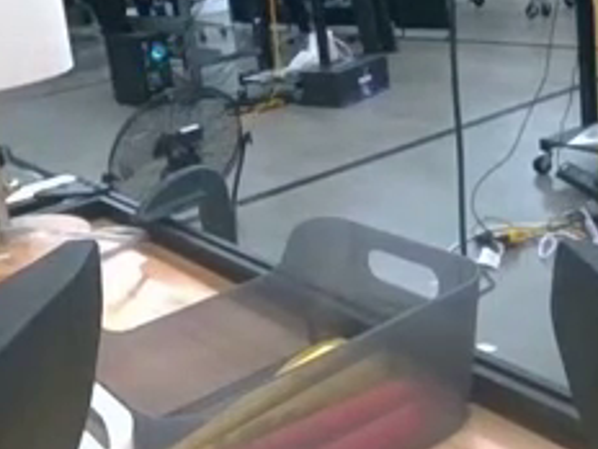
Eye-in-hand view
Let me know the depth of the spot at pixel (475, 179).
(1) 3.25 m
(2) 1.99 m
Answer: (1) 3.25 m
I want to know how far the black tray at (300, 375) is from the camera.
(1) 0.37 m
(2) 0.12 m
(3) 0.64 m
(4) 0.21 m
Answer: (1) 0.37 m
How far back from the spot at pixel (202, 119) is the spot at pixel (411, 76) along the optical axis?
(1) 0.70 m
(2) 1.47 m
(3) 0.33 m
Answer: (2) 1.47 m
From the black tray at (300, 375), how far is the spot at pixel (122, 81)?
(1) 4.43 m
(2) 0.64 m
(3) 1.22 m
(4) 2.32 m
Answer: (1) 4.43 m
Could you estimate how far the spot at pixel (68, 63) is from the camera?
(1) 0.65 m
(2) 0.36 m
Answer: (1) 0.65 m
